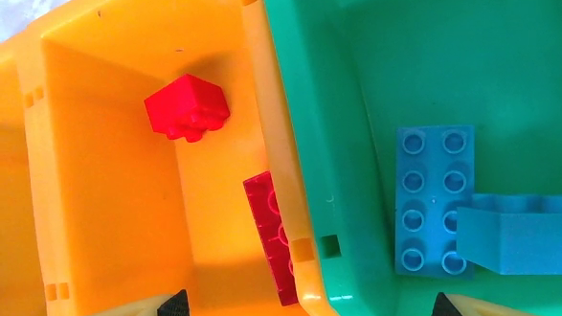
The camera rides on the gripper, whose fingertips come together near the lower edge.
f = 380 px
For the hand to aim right at the green container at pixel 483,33, up or down according to its camera? Reply in plain English. -> Up in the wrist-cam view.
What about the orange bin at pixel 144,214, within 20 centimeters of the jaw tips? -> yes
Which way and how far, horizontally and vertically, to line the fingers up with the blue brick at pixel 435,172? Reply in plain English. -> That's 5.3 centimeters to the right and 0.4 centimeters up.
What's the camera depth reading for the blue brick at pixel 435,172? Reply in plain English. -> Depth: 15.6 centimeters.
Along the gripper's pointing direction, how far is the fingertip plane from the green container? Reply in plain English. -> Roughly 11.2 centimeters.
If I wanted my jaws lined up with the green container, how far would I slide sideways? Reply in plain English. -> 8.1 centimeters to the right to line up with the green container.
